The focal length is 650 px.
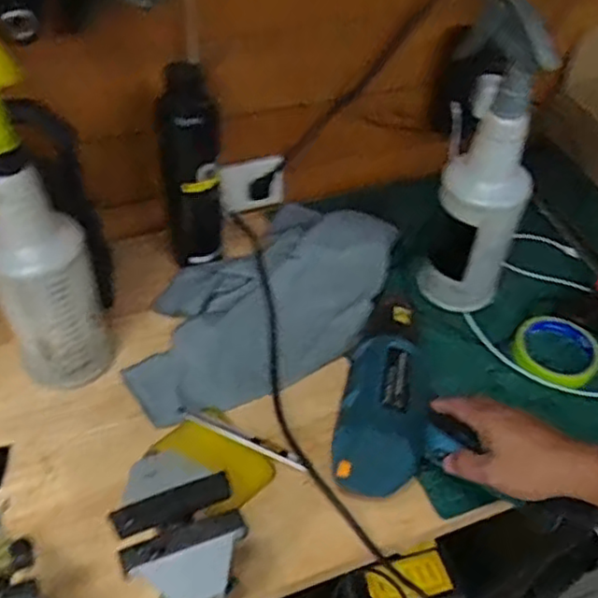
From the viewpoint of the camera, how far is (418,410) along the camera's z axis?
0.55 m

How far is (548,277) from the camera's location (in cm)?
76.8

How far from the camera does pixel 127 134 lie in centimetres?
71.4

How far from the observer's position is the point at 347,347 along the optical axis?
0.68m

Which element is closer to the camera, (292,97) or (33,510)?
(33,510)

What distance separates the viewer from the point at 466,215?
637mm

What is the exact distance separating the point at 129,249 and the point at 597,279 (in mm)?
524

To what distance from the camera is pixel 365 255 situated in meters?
0.73

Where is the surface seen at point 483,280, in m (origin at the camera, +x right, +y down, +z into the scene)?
(0.192, -0.018, 0.684)

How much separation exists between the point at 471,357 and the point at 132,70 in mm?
448

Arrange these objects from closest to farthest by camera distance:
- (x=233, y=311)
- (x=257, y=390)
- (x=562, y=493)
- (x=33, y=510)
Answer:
(x=562, y=493)
(x=33, y=510)
(x=257, y=390)
(x=233, y=311)

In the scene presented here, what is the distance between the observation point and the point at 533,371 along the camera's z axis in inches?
26.05

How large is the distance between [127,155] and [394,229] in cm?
31.2

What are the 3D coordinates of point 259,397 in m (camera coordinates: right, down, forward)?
(-0.039, 0.097, 0.631)

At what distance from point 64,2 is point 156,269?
26.3cm

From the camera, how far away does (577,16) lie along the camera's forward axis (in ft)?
3.30

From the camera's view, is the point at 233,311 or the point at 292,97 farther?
the point at 292,97

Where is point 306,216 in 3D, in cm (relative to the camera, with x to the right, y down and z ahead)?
(1.0, -9.9, 82.2)

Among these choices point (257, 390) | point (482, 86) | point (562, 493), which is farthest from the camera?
point (482, 86)

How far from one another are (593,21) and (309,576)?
0.91 meters

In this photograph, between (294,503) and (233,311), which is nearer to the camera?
(294,503)

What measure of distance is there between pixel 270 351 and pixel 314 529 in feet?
0.66

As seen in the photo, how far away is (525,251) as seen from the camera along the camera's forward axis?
798mm
